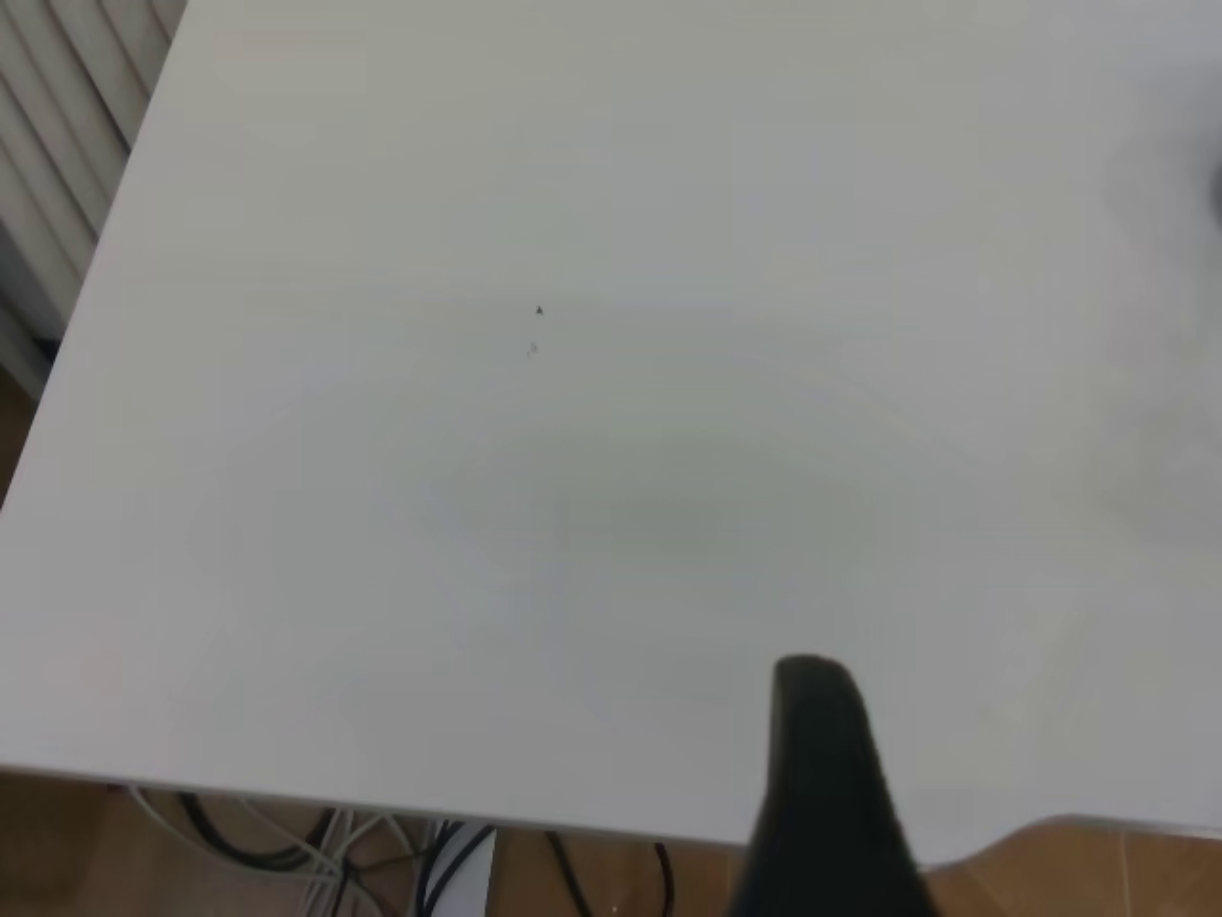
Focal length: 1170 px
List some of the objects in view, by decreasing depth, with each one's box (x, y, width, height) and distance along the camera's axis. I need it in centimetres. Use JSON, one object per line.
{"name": "black cable", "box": [178, 793, 156, 78], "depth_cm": 120.0}
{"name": "white radiator", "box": [0, 0, 187, 395], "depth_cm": 70.1}

